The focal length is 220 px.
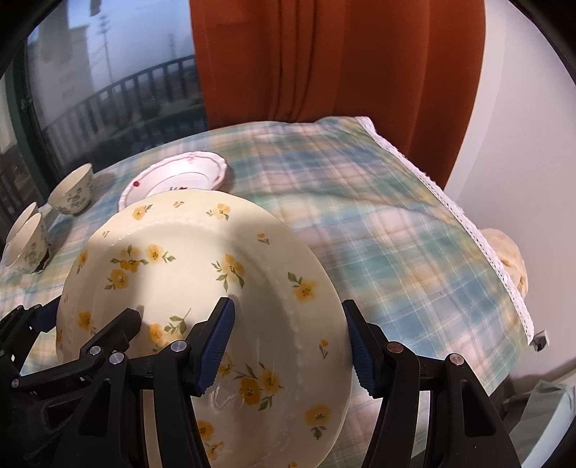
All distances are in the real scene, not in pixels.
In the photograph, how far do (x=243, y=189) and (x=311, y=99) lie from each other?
0.285 meters

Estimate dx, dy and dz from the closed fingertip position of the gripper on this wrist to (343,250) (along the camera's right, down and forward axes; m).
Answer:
(0.059, -0.034, 0.101)

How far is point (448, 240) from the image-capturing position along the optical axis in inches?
9.35

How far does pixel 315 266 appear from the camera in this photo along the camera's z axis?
0.350 feet

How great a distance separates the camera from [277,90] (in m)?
0.364

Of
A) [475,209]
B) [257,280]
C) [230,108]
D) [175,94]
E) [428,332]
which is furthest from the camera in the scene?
[475,209]

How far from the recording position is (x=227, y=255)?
0.394 feet

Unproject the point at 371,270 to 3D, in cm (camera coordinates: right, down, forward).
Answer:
(8.6, 2.4, 21.4)

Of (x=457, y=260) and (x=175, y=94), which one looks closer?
(x=457, y=260)

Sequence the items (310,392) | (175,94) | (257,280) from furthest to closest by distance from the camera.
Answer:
(175,94) > (257,280) > (310,392)

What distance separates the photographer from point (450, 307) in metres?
0.181

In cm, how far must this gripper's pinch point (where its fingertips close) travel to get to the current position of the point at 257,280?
3.2

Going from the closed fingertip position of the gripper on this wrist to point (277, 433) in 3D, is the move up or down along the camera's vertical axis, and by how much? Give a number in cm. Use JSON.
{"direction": "down", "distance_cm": 4.6}

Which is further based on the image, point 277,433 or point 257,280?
point 257,280

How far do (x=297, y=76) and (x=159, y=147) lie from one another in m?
0.335

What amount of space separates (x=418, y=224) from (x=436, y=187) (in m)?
0.124

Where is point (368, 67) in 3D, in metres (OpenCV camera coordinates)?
(0.179, -0.393, 0.342)

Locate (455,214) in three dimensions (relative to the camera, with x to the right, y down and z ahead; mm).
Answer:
(260, -51, 267)

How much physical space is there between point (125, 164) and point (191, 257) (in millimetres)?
449

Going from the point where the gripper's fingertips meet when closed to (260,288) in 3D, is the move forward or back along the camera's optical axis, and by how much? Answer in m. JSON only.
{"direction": "back", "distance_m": 0.020}

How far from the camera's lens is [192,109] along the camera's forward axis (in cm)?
52.3

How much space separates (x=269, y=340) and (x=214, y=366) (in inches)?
1.30

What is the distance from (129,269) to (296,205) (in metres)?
0.198

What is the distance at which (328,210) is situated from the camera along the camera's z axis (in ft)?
0.867

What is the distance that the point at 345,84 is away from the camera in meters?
0.386

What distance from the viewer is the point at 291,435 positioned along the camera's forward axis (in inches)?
2.73

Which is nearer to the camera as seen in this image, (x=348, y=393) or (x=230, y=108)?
(x=348, y=393)
